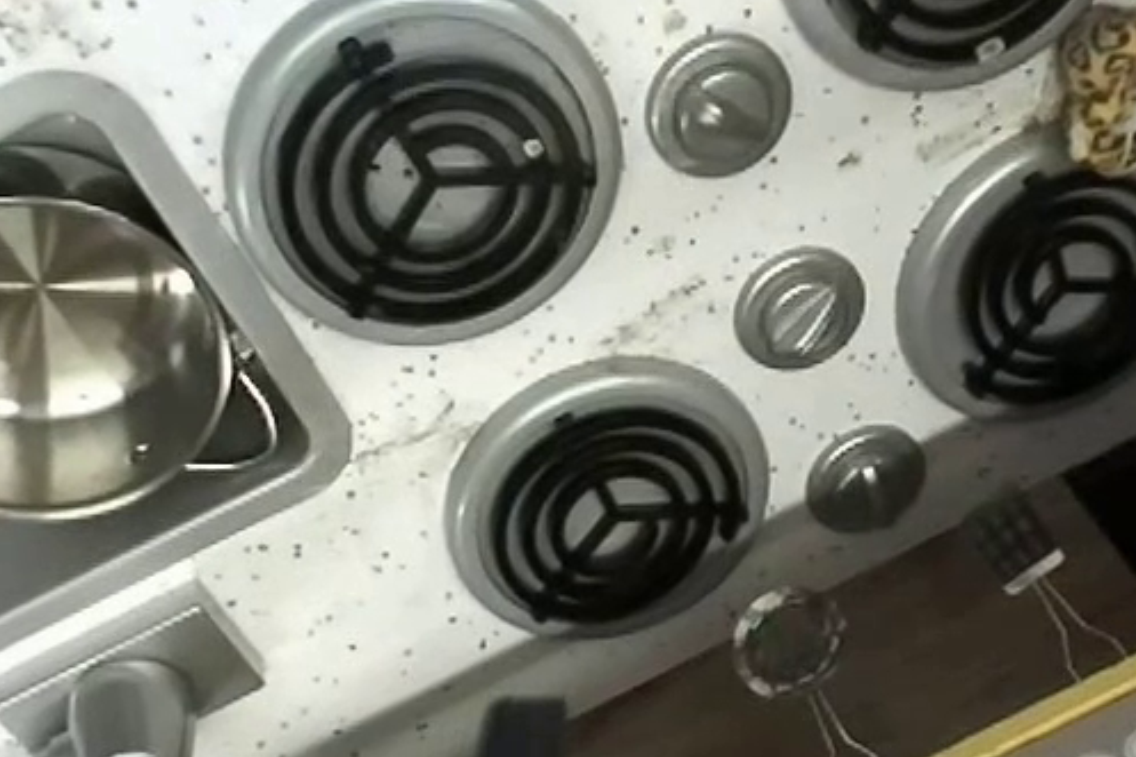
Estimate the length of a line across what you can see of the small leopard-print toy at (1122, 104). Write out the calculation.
Actual size ≈ 6.0 cm
Edges: (1122, 8), (1122, 174)
Size in pixels = 174 - 8 = 166 px
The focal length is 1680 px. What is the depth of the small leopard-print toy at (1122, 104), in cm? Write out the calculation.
Distance from the camera = focal length × actual size / size in pixels = 1680 × 6.0 / 166 = 60.7 cm
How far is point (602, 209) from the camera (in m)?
0.588
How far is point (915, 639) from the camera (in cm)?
74.3
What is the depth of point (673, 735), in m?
0.747
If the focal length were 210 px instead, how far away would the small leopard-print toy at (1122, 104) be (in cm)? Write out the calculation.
Distance from the camera = focal length × actual size / size in pixels = 210 × 6.0 / 166 = 7.6 cm
